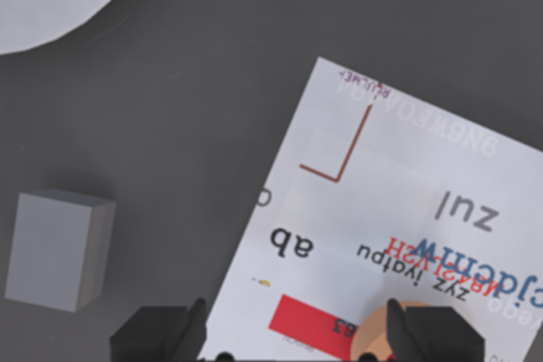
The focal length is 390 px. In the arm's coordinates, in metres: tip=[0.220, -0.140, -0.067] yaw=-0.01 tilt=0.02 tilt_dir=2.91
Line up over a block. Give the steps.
Block: at (60, 248)
Spot straight below the gripper: (297, 298)
Error right in the image ≈ -0.106 m
Error up in the image ≈ 0.017 m
Image right, in the arm's axes = (cos(yaw), sin(yaw)) = (cos(-0.01), sin(-0.01)) = (1.000, -0.010)
Image up, in the arm's axes = (-sin(yaw), cos(yaw)) = (0.010, 1.000)
Move = error right × image right + error up × image up = -0.106 × (1.000, -0.010) + 0.017 × (0.010, 1.000) = (-0.106, 0.018) m
New position = tip + move = (0.220, -0.140) + (-0.106, 0.018) = (0.114, -0.122) m
Distance to move = √((-0.106)² + 0.018²) = 0.108 m
Lined up before moving (within 0.02 m)? 0.108 ≥ 0.02, so no
